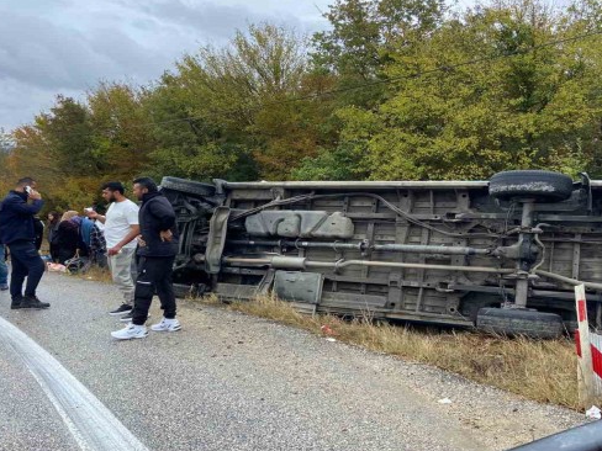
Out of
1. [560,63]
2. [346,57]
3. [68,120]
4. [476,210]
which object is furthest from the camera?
[68,120]

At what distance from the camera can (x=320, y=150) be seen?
30.3 meters

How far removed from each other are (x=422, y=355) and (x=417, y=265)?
1793 mm

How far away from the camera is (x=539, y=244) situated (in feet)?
20.2

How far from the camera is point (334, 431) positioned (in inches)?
146

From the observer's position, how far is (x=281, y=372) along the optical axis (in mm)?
4920

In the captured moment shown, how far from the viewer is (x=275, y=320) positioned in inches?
275

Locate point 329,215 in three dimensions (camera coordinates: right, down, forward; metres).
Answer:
(0.38, -0.14, 7.75)

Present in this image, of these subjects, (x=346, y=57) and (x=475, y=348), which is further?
(x=346, y=57)

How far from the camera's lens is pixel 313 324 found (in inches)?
263

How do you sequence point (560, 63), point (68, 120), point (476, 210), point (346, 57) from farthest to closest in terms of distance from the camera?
1. point (68, 120)
2. point (346, 57)
3. point (560, 63)
4. point (476, 210)

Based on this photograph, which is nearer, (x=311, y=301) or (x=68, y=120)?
(x=311, y=301)

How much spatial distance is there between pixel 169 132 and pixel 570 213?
33.2 m

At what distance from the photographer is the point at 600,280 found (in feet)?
20.2

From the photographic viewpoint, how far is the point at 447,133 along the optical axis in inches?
827

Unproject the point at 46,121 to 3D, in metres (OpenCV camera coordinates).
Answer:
(-17.88, -7.34, 42.25)

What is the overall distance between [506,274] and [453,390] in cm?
229

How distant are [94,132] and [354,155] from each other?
23251 mm

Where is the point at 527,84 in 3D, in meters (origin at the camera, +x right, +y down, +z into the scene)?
(8.50, -5.30, 21.94)

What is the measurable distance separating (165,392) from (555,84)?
20866 millimetres

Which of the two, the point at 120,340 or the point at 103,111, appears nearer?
the point at 120,340

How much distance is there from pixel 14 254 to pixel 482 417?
20.0 ft

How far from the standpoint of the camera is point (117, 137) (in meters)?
42.2
